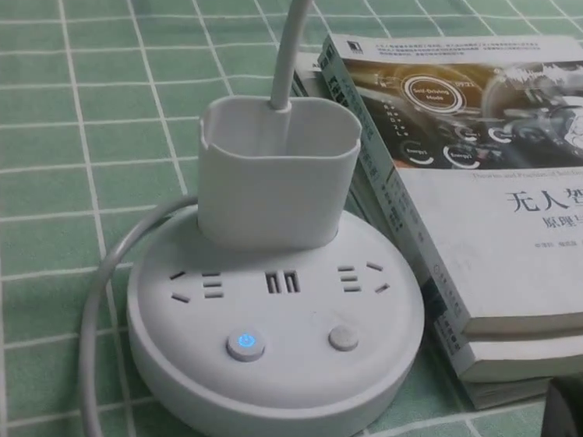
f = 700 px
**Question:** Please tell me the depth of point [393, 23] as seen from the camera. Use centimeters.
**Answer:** about 59.5 centimeters

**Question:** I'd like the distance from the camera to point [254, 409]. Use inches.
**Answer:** about 10.9 inches

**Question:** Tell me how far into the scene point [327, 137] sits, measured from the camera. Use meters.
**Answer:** about 0.328 meters

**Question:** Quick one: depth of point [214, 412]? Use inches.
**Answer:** about 11.0 inches

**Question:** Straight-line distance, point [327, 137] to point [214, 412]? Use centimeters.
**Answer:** about 13.4 centimeters

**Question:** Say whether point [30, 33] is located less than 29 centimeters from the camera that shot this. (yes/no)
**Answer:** no

